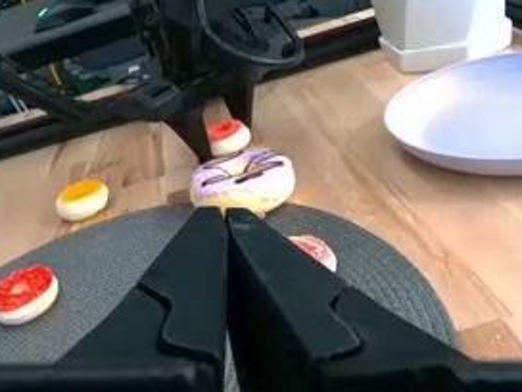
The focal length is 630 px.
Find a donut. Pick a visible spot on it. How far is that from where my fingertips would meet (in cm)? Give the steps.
Where the fingertips would meet: pixel (231, 232), depth ≈ 10.9 cm
Donut: pixel (246, 181), depth ≈ 47.0 cm
Forward = object depth - fingertip depth = 47.0 - 10.9 = 36.1 cm
Right of the fingertips ≈ 4.6 cm
Down from the fingertips ≈ 2.3 cm
Straight-line distance = √(forward² + right² + down²) = √(36.1² + 4.6² + 2.3²) = 36.5 cm
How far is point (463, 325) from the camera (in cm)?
31.7
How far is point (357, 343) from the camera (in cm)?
6.1
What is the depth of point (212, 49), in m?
0.497
